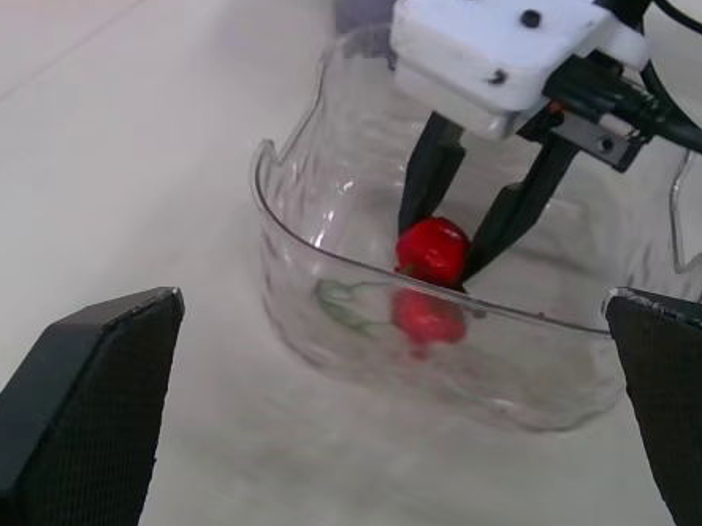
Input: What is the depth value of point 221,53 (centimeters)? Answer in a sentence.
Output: In this image, the depth of point 221,53 is roughly 39.4 cm.
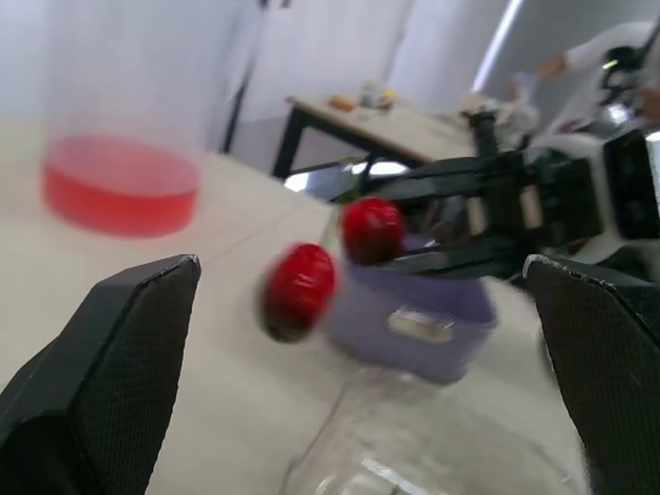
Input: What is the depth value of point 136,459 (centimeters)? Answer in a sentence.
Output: In this image, the depth of point 136,459 is roughly 7.0 cm.
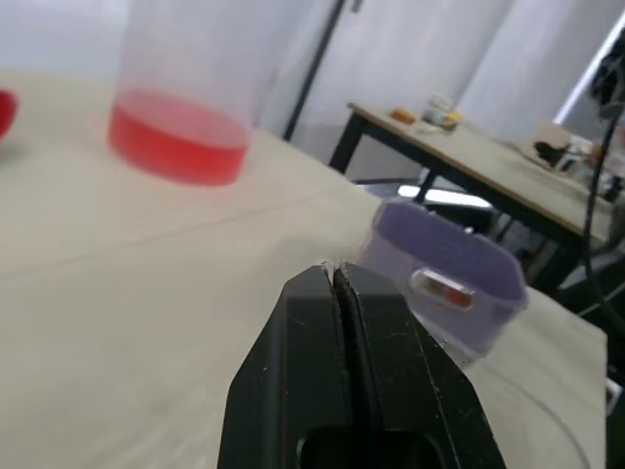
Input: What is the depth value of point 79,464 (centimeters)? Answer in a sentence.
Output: In this image, the depth of point 79,464 is roughly 21.5 cm.
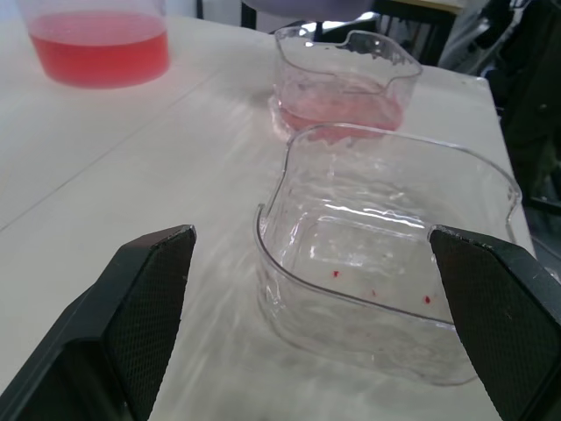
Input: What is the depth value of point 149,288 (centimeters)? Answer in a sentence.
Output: In this image, the depth of point 149,288 is roughly 7.0 cm.
